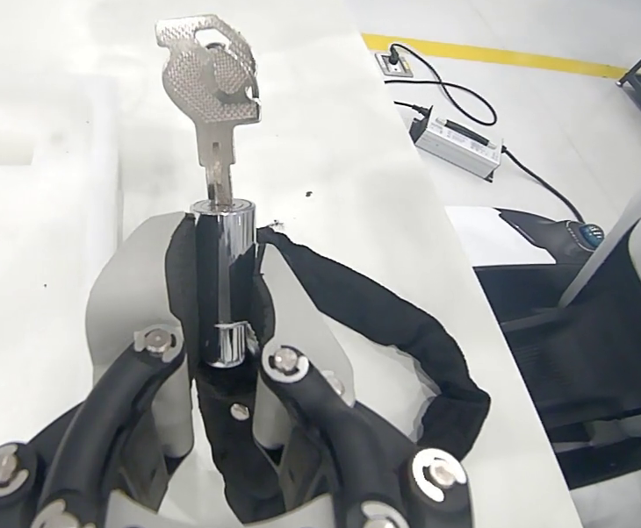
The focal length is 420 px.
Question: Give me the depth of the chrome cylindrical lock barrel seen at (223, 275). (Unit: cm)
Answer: roughly 11.3 centimetres

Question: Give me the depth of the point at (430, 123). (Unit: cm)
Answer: roughly 137.9 centimetres

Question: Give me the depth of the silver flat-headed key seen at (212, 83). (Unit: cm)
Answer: roughly 9.6 centimetres

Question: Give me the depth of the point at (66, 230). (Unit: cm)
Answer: roughly 20.0 centimetres

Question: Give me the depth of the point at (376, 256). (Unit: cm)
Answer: roughly 32.8 centimetres

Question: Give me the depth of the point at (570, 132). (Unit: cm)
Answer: roughly 179.9 centimetres

